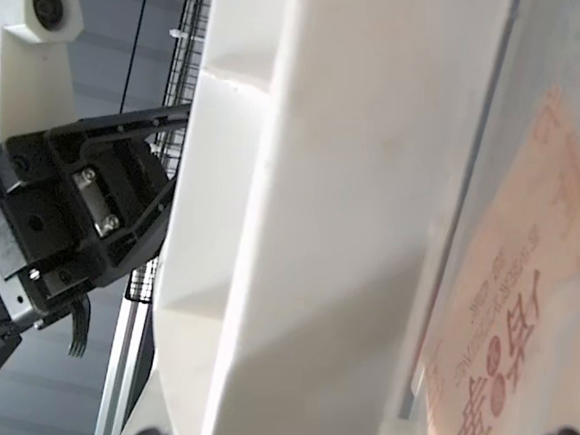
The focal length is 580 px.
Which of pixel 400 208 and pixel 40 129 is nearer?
pixel 400 208

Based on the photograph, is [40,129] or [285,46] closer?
[285,46]

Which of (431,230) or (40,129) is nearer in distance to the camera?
(431,230)

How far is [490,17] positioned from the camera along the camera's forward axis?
0.241 ft

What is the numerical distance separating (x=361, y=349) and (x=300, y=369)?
1.0 centimetres

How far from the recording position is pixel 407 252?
0.287 feet

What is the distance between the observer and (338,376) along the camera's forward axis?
9.7 cm

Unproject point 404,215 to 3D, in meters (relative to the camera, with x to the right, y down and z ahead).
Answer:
(0.017, -0.001, 0.085)

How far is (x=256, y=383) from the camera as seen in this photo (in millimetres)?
98

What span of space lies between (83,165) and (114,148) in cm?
1.6

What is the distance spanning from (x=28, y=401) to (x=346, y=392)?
70.1cm

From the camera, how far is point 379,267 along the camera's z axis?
0.089m

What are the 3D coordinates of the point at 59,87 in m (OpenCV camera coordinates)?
(-0.105, -0.058, 0.281)

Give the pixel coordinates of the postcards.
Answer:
(526, 293)

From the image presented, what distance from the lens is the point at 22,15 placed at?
0.253m

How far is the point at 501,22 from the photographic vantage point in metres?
0.074

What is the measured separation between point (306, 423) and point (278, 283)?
2.4cm

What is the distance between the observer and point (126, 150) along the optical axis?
0.271 metres
